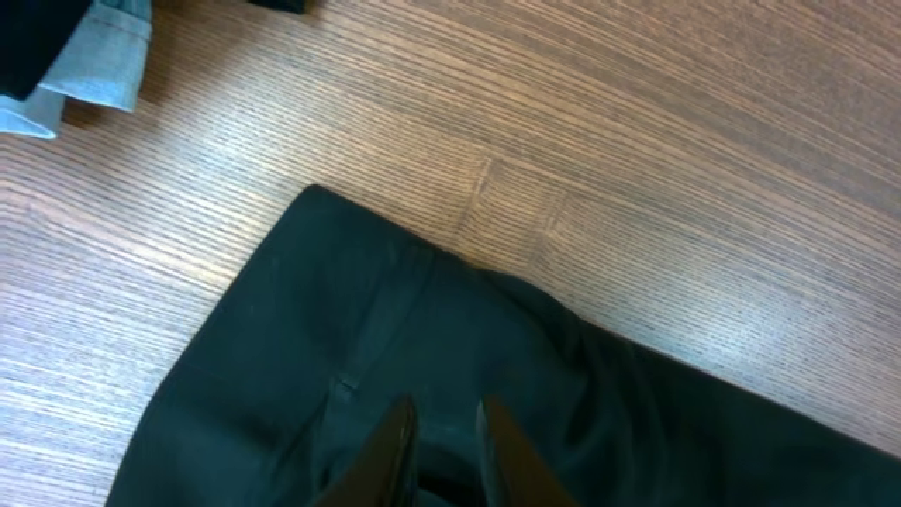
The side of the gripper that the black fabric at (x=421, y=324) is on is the left.
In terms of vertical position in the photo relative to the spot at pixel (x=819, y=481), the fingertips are further up.
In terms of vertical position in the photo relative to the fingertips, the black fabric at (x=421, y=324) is further up.
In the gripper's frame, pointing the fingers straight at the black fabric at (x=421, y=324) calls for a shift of 0.5 in left and 1.7 in down.
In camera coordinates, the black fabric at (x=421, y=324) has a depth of 7.8 in.
